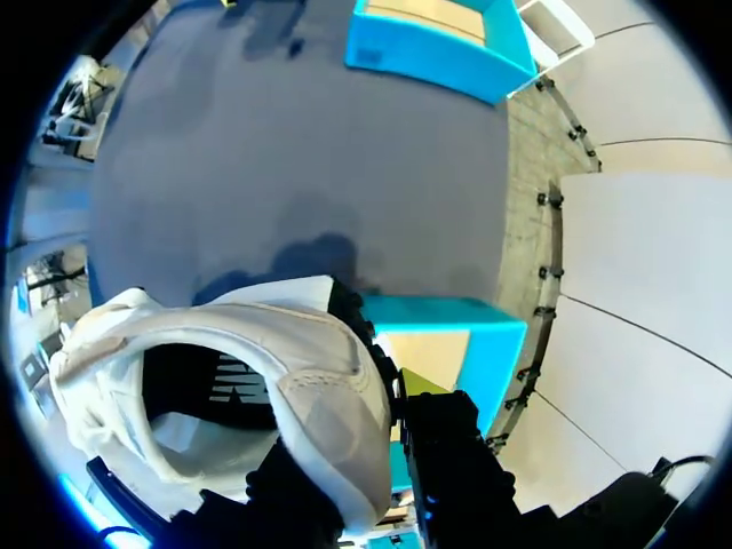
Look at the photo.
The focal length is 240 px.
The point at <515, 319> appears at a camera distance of 12 inches.
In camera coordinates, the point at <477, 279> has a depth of 17 inches.
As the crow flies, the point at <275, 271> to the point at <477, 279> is 14 inches.
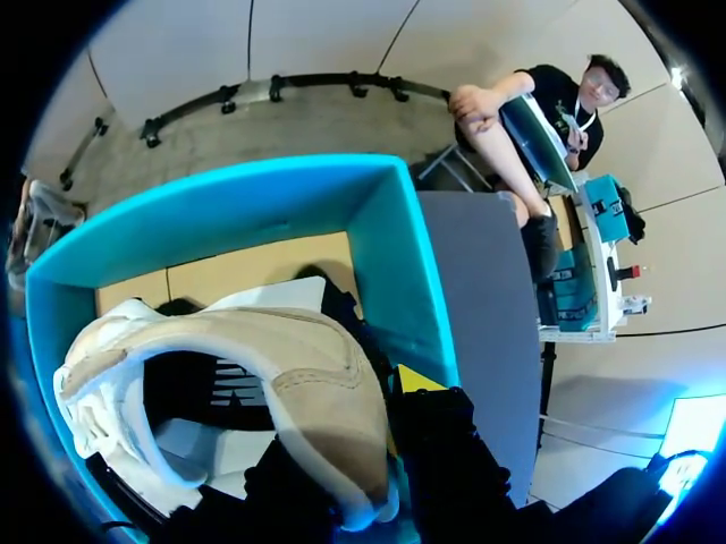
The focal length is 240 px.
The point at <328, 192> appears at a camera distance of 6 inches.
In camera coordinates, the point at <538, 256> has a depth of 26 inches.
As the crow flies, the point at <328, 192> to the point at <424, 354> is 5 inches.
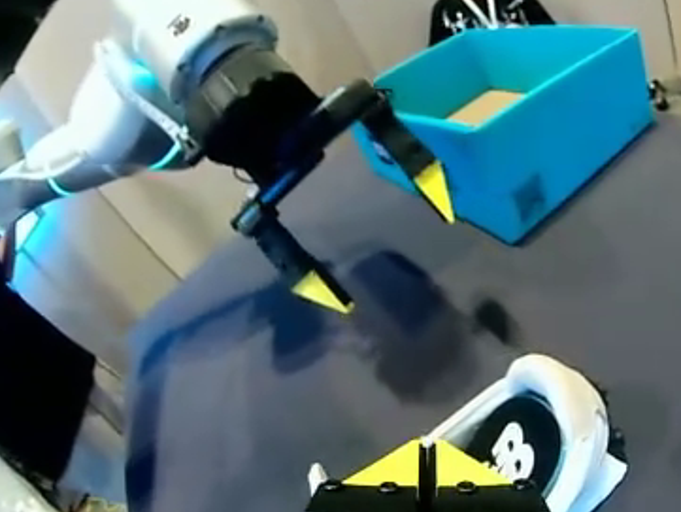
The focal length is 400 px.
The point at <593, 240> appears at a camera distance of 13 inches.
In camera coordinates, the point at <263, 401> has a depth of 17 inches.
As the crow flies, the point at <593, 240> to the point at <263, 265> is 20 inches.
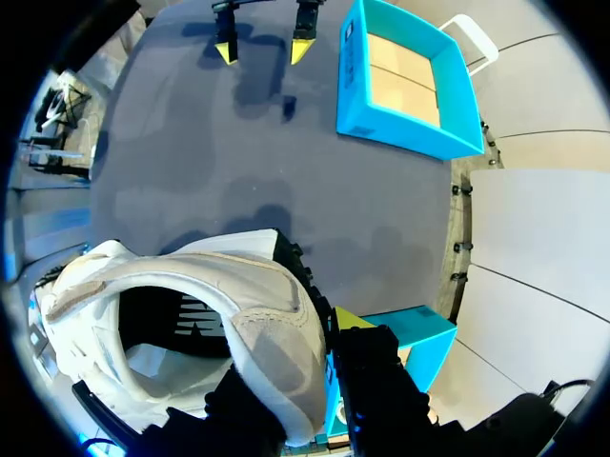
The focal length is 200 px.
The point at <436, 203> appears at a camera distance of 18 inches.
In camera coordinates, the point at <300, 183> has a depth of 15 inches.
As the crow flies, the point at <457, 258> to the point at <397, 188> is 62 inches.
